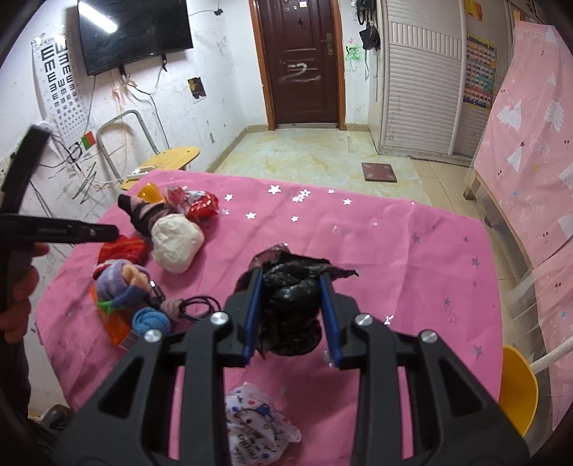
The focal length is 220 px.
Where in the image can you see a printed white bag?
[258,426]

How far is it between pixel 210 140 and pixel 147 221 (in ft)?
5.911

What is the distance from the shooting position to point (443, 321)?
0.136 metres

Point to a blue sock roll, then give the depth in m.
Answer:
(150, 321), 0.134 m

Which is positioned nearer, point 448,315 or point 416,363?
point 416,363

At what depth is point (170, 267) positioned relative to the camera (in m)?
0.185

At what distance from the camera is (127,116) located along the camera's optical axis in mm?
848

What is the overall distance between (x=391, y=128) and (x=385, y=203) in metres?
1.769

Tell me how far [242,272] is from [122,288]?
10.8cm

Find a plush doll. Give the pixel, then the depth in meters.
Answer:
[121,283], 0.127 meters

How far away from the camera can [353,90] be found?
1942mm

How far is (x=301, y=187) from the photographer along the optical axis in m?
0.275

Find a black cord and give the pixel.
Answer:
(201, 305)

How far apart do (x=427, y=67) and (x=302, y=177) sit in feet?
4.623

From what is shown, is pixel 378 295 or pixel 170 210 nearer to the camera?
pixel 378 295

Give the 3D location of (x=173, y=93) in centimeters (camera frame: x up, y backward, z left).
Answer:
(92.6, -118.0, 81.8)

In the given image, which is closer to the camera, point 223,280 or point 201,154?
point 223,280

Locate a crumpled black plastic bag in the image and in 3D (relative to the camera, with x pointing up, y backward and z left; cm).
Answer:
(290,308), at (-3.9, -10.1, 0.0)

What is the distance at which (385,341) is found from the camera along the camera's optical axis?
0.208 feet

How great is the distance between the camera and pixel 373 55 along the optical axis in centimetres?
137.7

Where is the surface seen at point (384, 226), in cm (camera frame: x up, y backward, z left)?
(0.0, -21.4, -9.7)

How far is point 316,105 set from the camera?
219.0cm
